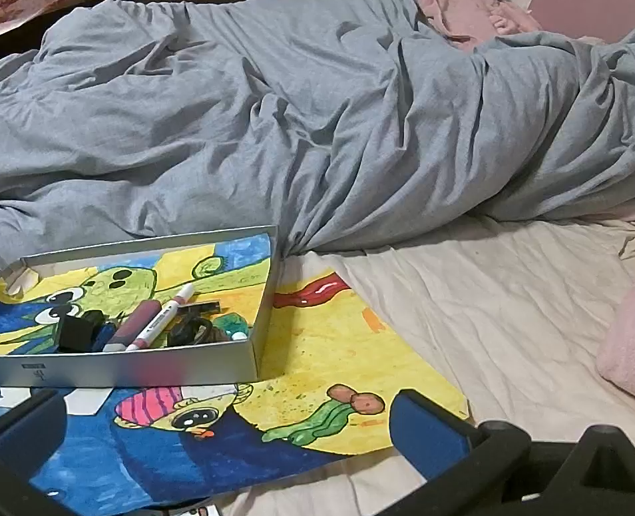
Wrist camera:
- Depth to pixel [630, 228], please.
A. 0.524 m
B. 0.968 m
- A
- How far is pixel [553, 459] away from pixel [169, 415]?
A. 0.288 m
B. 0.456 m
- A
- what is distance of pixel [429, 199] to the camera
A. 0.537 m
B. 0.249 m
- A
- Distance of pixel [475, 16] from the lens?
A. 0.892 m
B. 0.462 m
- A
